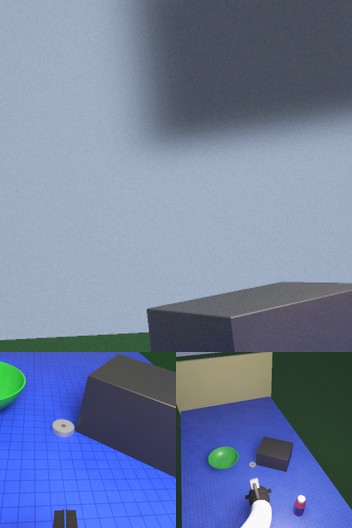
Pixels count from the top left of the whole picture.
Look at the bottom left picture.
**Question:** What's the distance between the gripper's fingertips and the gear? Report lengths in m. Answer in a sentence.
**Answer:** Right now, the gear is 0.198m from the gripper tips.

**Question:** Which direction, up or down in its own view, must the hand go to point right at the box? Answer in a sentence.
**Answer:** In the camera picture, the vertical way to aim at the box is up.

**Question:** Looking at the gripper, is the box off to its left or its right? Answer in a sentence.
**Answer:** The box lies to the gripper's right.

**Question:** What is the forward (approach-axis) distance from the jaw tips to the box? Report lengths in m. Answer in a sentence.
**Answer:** Depth-wise, along the approach, the box lies in front of the fingers by 0.128m.

